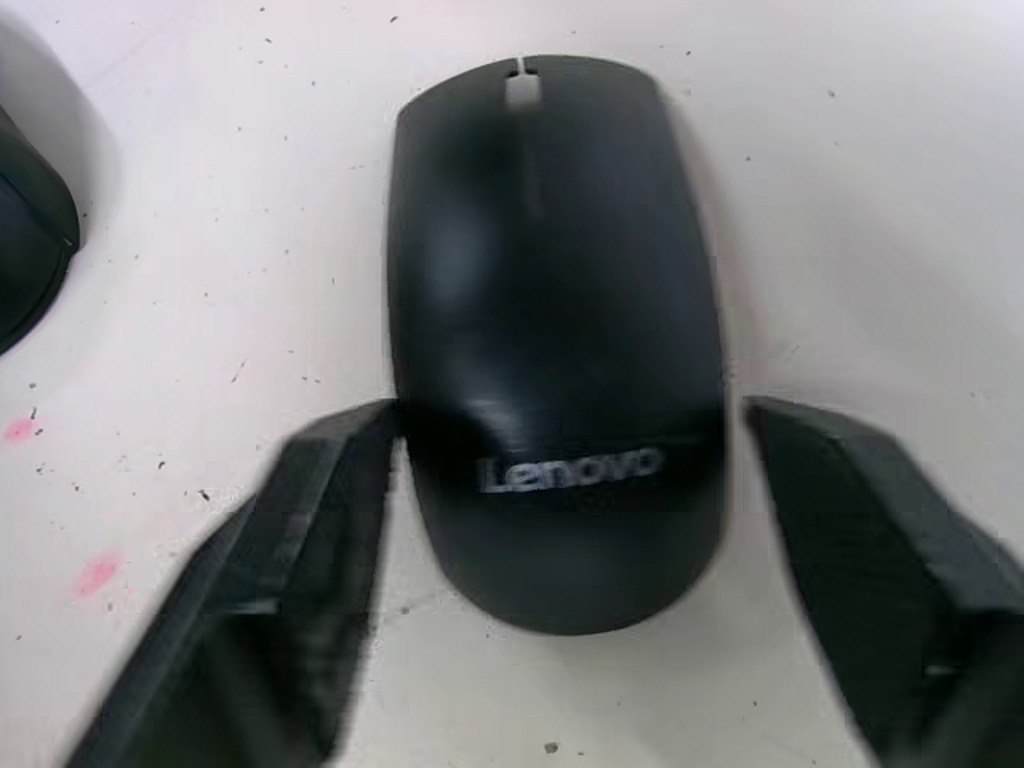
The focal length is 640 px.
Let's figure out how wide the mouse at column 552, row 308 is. Probably around 5.6 centimeters.
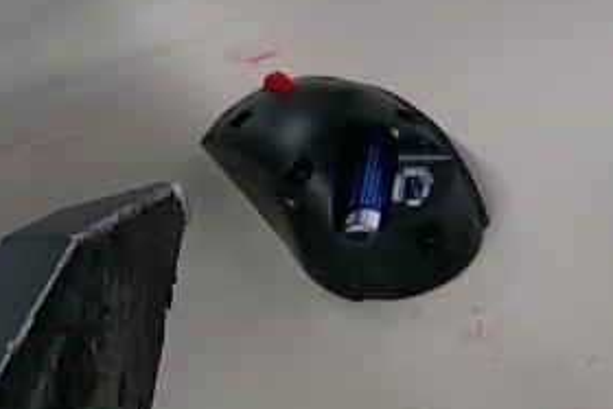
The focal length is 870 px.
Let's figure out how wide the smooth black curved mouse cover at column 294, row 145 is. Probably around 5.9 centimeters.
